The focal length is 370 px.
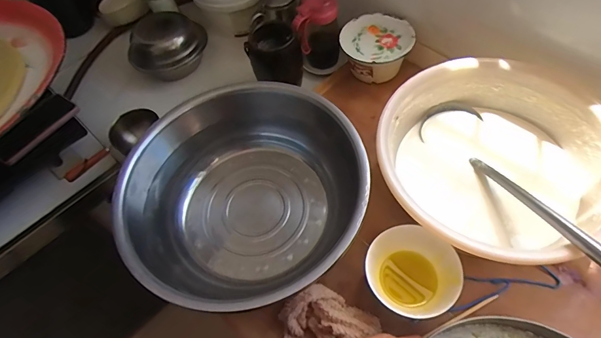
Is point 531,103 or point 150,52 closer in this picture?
point 531,103

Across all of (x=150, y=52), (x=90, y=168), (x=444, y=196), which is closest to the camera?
(x=444, y=196)

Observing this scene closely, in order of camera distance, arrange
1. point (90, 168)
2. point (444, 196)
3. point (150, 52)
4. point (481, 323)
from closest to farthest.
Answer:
point (481, 323), point (444, 196), point (90, 168), point (150, 52)

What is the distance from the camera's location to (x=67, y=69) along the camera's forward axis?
1025 mm

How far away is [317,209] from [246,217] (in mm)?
122

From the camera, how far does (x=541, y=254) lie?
0.445 m

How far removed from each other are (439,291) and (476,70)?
0.378 meters

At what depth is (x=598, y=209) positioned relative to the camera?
49.2cm

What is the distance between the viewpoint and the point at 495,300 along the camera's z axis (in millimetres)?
531

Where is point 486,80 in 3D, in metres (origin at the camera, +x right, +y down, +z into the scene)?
(0.326, -0.154, 0.635)

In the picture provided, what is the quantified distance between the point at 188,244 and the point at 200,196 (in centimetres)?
9.1

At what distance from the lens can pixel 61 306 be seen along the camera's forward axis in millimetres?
897

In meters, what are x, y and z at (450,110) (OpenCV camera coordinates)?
(0.281, -0.110, 0.681)

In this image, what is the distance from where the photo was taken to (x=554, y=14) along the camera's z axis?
689 millimetres

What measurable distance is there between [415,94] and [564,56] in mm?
335

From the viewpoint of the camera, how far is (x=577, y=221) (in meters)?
0.524

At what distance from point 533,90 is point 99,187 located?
87.4 cm

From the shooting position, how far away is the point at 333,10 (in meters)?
0.789

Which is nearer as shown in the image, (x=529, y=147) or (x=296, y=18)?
(x=529, y=147)

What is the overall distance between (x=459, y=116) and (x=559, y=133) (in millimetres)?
161

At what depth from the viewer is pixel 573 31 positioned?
67.6 cm

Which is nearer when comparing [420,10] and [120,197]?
[120,197]

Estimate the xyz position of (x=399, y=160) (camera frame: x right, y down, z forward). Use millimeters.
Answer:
(173, -14, 632)
